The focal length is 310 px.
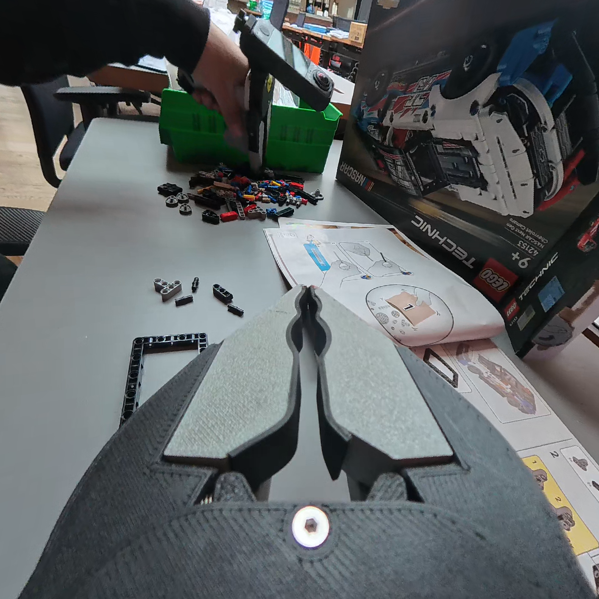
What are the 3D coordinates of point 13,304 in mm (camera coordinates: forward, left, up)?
(265, 239, -6)

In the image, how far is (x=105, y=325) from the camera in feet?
0.86

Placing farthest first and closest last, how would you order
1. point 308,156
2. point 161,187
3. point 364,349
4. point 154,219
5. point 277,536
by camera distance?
point 308,156, point 161,187, point 154,219, point 364,349, point 277,536

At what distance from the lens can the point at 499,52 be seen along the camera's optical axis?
1.031 feet

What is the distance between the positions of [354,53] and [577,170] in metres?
3.82

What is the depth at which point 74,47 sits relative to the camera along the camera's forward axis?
0.34 m

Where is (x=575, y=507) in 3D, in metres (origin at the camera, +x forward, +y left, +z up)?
(0.194, -0.189, -0.144)

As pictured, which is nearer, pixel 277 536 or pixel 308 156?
pixel 277 536

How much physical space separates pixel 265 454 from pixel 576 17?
40.3 cm

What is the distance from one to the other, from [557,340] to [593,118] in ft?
0.63

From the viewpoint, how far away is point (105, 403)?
0.692 feet

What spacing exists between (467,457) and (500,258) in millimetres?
354

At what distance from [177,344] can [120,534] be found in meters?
0.21

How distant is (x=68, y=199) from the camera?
1.312 ft

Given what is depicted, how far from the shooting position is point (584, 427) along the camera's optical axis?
9.82 inches

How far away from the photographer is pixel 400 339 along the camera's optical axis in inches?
10.31

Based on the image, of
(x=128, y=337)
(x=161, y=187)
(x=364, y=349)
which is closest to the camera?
(x=364, y=349)

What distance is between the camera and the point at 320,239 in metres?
0.42

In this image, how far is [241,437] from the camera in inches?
2.62

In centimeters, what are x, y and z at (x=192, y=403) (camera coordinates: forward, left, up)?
(7.5, 2.6, -2.6)

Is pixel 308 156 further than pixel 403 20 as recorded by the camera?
Yes

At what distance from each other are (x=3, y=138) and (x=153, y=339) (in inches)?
117.11
